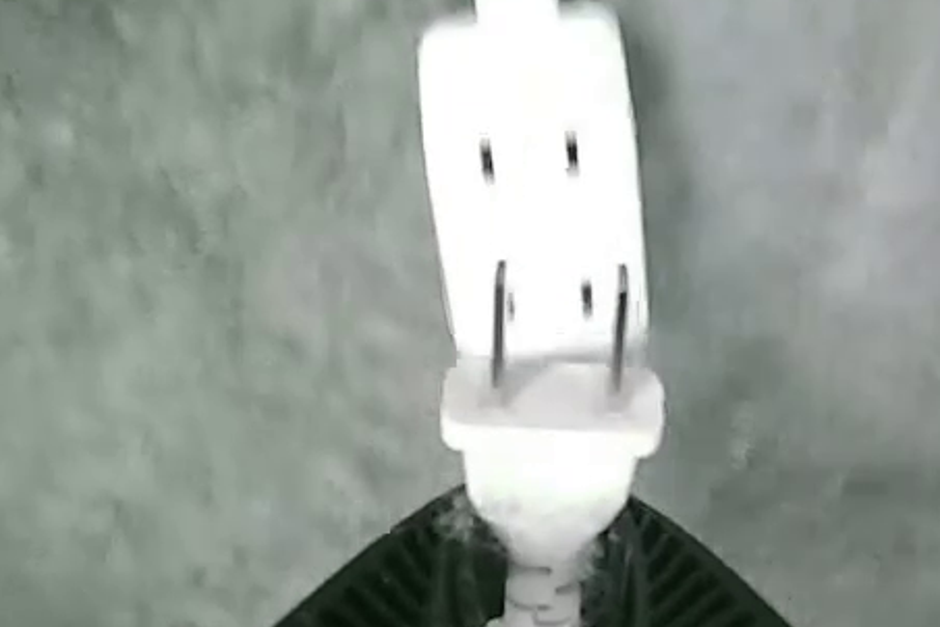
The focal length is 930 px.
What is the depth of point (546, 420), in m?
0.121
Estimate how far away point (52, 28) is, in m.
0.141
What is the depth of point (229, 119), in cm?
14.7
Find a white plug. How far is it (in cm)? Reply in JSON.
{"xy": [550, 397], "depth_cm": 12.6}
